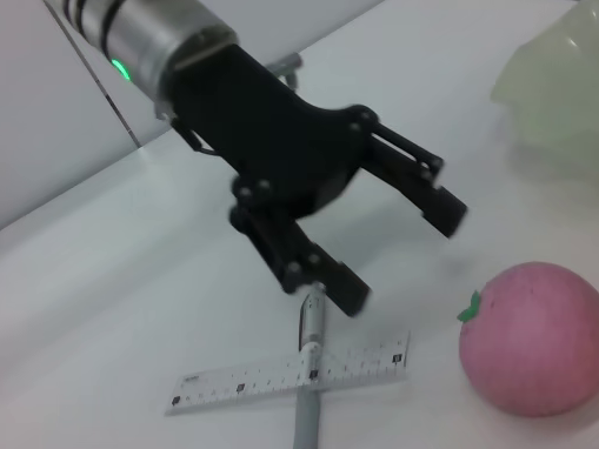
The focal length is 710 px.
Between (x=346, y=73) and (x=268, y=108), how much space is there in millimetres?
422

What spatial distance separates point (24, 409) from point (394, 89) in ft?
1.36

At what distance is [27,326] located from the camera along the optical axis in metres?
0.59

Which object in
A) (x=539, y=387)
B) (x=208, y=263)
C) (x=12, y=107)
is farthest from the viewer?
(x=12, y=107)

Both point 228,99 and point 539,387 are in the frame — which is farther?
point 228,99

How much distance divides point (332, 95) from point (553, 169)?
0.29m

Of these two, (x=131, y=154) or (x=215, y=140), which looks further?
(x=131, y=154)

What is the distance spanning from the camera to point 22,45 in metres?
0.74

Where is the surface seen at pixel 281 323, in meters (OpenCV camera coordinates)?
(-0.011, 0.064, 0.456)

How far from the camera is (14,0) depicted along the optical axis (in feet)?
2.38

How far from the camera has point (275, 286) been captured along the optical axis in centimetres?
49.2

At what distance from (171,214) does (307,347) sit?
0.920 ft

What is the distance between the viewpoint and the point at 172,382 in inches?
17.89

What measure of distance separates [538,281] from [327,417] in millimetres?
135

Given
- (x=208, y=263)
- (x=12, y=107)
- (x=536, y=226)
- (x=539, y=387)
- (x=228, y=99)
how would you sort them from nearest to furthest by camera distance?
(x=539, y=387)
(x=228, y=99)
(x=536, y=226)
(x=208, y=263)
(x=12, y=107)

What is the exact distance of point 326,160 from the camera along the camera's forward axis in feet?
1.09

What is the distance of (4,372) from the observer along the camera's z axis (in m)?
0.55

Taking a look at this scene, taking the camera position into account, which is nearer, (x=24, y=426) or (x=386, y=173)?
(x=386, y=173)

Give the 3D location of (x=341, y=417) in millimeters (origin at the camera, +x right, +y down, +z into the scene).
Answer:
(22, 101, 374)

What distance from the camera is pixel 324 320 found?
44.1 cm

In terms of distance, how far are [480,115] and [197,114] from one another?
11.48 inches

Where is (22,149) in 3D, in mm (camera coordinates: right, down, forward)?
(-304, -82, 780)

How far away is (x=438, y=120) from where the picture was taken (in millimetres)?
583
